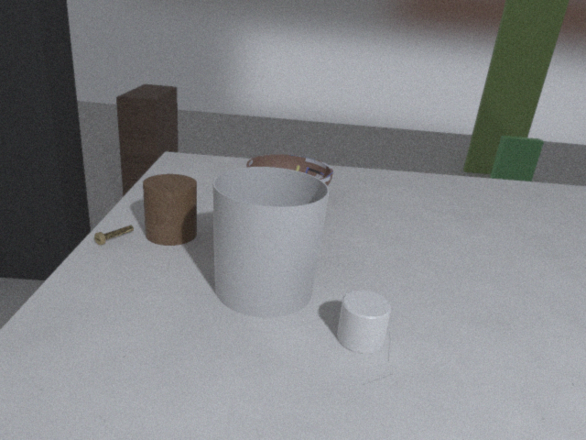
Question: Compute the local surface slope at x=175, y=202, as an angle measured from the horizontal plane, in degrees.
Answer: 90

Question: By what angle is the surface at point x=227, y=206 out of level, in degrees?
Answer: 89

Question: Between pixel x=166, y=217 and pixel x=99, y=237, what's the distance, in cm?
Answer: 6

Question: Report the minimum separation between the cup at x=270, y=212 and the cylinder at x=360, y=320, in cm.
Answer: 3

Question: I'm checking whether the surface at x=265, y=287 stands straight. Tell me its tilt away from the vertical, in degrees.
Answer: 2

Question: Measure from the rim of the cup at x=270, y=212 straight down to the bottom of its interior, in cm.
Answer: 8

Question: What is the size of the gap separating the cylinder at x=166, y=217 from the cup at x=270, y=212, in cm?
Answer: 6

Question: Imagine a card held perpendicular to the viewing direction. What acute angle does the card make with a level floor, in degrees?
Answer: 66

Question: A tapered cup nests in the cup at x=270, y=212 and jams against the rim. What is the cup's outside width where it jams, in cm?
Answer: 8

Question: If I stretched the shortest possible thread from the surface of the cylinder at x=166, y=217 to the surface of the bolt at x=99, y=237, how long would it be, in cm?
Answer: 1

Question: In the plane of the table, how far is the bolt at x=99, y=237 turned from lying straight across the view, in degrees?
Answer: 53

